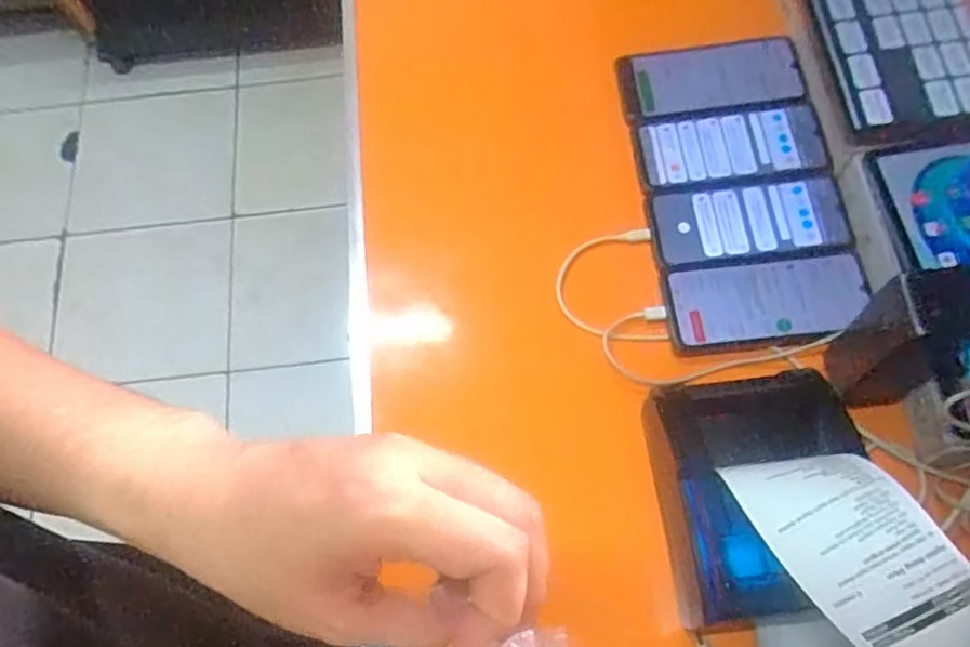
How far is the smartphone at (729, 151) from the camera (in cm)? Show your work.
Edge pixels: (638, 159), (821, 134)
True size parallel to the image plane: about 16.2 cm
Apparent size = sqrt((821 - 638)^2 + (159 - 134)^2) = 185 px
Focal length: about 700 px
Distance from the camera = focal length * true size / apparent size = 700 * 16.2 / 185 = 61.3 cm
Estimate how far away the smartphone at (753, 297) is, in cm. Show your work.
Edge pixels: (667, 313), (868, 292)
True size parallel to the image plane: about 16.3 cm
Apparent size = sqrt((868 - 667)^2 + (313 - 292)^2) = 202 px
Distance from the camera = focal length * true size / apparent size = 700 * 16.3 / 202 = 56.5 cm
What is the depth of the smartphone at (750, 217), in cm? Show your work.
Edge pixels: (653, 233), (844, 210)
True size parallel to the image plane: about 16.3 cm
Apparent size = sqrt((844 - 653)^2 + (233 - 210)^2) = 192 px
Distance from the camera = focal length * true size / apparent size = 700 * 16.3 / 192 = 59.4 cm
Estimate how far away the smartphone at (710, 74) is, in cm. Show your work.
Edge pixels: (619, 91), (800, 68)
True size parallel to the image plane: about 16.5 cm
Apparent size = sqrt((800 - 619)^2 + (91 - 68)^2) = 182 px
Distance from the camera = focal length * true size / apparent size = 700 * 16.5 / 182 = 63.5 cm
